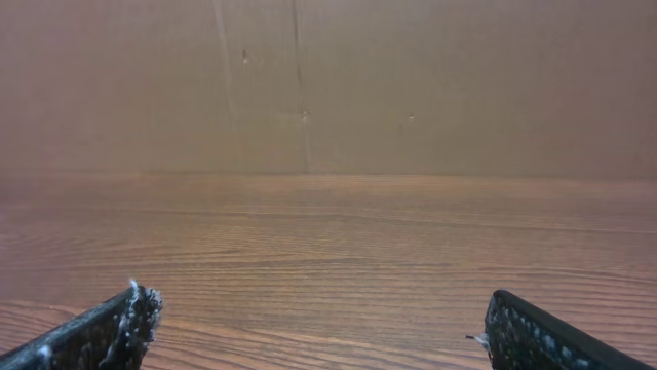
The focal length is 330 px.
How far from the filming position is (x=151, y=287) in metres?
0.39

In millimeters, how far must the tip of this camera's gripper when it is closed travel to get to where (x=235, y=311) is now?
284

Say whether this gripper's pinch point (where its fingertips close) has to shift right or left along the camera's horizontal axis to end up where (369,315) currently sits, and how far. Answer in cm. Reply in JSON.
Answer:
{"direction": "right", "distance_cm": 4.3}

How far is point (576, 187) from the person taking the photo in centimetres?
53.1

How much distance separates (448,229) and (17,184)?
2.915 feet

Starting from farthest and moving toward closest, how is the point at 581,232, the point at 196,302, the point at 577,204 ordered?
the point at 577,204 → the point at 581,232 → the point at 196,302

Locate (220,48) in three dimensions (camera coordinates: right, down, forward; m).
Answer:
(-0.190, -0.243, 0.599)

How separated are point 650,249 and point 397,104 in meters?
0.38

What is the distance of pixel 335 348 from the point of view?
29.6 cm

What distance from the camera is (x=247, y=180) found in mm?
651

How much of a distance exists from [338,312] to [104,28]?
0.67 m

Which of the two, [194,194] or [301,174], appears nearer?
[194,194]

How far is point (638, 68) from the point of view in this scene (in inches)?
19.29

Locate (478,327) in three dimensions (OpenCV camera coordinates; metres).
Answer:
(0.141, 0.133, 0.305)

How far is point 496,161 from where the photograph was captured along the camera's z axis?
58.3cm

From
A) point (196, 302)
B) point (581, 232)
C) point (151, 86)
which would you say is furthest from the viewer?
point (151, 86)

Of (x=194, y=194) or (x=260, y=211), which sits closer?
(x=260, y=211)

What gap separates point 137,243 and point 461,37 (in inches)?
22.75

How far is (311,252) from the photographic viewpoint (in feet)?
1.40

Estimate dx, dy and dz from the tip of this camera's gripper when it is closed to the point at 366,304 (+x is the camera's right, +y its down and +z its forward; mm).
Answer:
(43, 89, 246)

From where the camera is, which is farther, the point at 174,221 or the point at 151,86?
the point at 151,86

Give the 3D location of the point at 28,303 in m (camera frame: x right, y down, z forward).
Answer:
(-0.339, 0.137, 0.376)

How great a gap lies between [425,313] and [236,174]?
18.82 inches

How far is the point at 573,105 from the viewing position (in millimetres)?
525

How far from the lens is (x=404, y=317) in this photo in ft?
1.06

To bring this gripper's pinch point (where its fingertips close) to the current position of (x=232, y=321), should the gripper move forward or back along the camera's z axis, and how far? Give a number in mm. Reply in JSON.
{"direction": "forward", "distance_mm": 239}

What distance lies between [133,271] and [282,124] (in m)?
0.35
